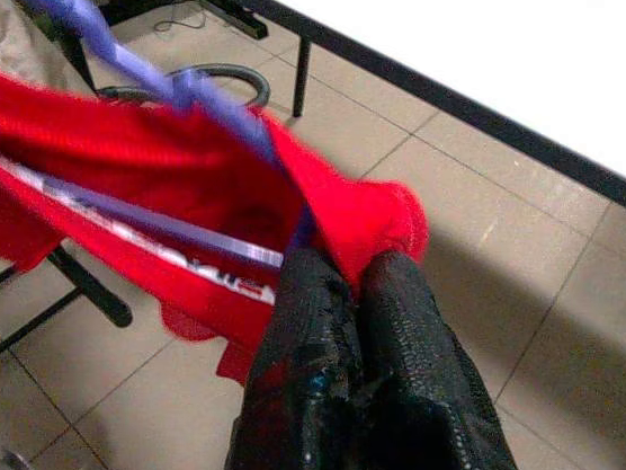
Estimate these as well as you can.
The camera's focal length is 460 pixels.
**Find which of point [520, 50] and point [164, 165] lies farther from the camera.
[1] point [164, 165]
[2] point [520, 50]**
[2] point [520, 50]

**Depth comparison between point [522, 107] and point [454, 360]: which is farther?
[1] point [522, 107]
[2] point [454, 360]**
[1] point [522, 107]

**Quick one: depth of point [625, 140]?
[1] 0.17 meters
[2] 0.25 meters**
[2] 0.25 meters

